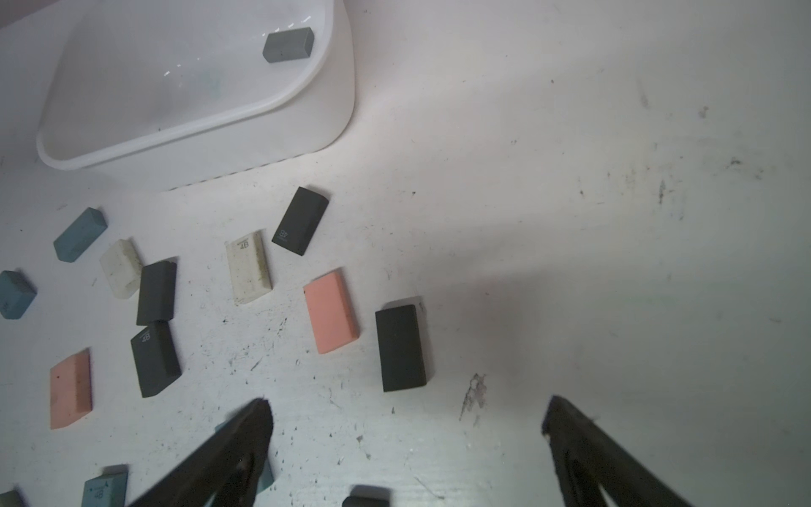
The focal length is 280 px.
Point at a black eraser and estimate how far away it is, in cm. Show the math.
Location: (308, 205)
Edge pixels: (286, 248), (314, 192)
Size in pixels = √((314 − 286)² + (248 − 192)²) = 63 px
Actual size ≈ 4.4 cm
Distance = focal length × actual size / size in pixels = 280 × 4.4 / 63 = 19.6 cm
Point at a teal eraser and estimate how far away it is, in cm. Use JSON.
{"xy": [105, 490], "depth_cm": 18.9}
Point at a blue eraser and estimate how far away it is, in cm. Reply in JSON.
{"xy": [88, 226], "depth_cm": 26.3}
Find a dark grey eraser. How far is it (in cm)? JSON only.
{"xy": [288, 44], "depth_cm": 26.1}
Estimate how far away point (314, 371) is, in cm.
18.9
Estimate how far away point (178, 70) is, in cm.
29.5
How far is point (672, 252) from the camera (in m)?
0.16
